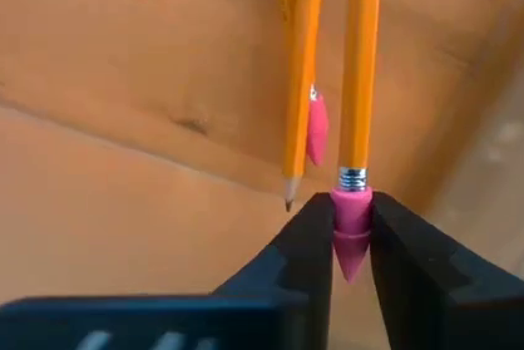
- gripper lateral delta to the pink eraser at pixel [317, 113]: Left by 0.4 inches.
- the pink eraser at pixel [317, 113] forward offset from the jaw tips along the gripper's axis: 1.7 inches.
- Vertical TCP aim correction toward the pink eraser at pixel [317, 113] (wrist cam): Up.
